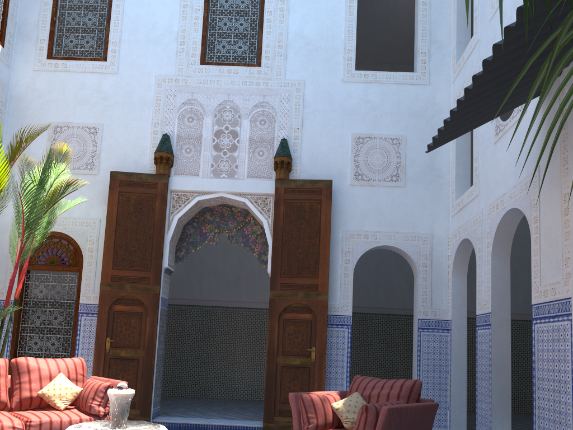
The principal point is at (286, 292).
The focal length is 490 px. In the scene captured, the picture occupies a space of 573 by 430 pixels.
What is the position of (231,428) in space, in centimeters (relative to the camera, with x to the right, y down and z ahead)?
(-53, 131, 473)

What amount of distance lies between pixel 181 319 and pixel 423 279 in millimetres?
3729

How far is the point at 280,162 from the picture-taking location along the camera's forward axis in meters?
4.90

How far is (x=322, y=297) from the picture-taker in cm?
473

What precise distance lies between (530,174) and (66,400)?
11.7ft

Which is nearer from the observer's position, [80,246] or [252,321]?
[80,246]

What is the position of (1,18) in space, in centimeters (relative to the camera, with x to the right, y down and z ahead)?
(-291, -279, 501)

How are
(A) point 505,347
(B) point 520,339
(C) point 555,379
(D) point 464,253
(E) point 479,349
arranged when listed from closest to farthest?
(C) point 555,379
(A) point 505,347
(E) point 479,349
(D) point 464,253
(B) point 520,339

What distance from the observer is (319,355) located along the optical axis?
4.68m

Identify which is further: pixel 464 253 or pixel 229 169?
pixel 229 169

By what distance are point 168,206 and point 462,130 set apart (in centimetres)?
300

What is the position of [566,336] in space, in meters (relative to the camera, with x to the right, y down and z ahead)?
(1.56, 0.24, 2.73)

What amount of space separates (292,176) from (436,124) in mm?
1577

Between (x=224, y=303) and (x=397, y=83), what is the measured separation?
12.3 feet

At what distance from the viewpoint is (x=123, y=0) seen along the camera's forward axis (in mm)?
5256

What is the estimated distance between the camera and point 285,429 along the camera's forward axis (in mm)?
4629

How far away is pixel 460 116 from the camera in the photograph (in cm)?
276

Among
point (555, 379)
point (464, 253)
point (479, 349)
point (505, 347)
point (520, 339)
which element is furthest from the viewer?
point (520, 339)

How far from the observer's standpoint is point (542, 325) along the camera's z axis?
118 inches

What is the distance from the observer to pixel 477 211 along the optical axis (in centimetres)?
418

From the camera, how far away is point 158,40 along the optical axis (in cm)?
521

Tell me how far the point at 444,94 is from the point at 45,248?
14.4 feet

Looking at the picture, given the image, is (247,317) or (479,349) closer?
(479,349)
